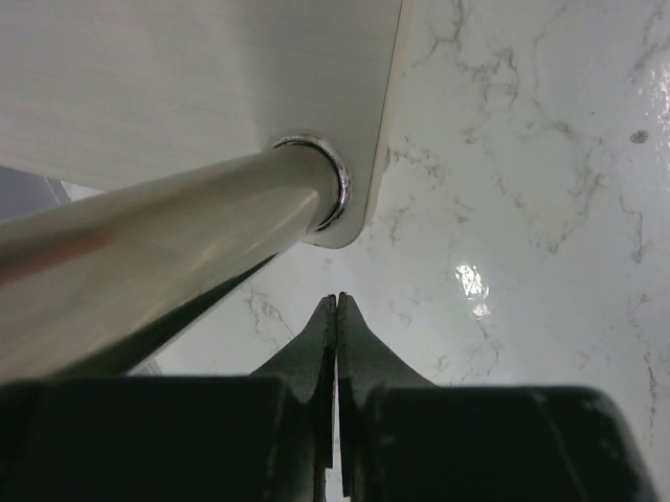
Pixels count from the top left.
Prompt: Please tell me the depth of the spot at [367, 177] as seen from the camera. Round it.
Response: 13 cm from the camera.

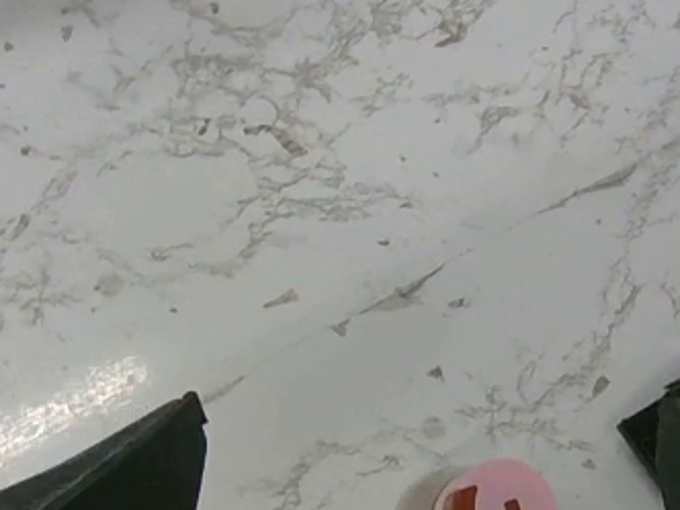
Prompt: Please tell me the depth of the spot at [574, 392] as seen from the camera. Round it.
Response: 46 cm from the camera.

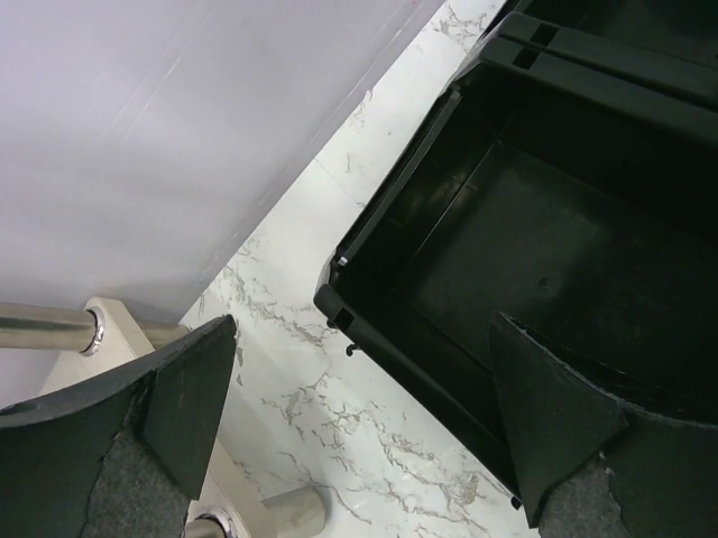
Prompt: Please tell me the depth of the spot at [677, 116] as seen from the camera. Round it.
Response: 13 cm from the camera.

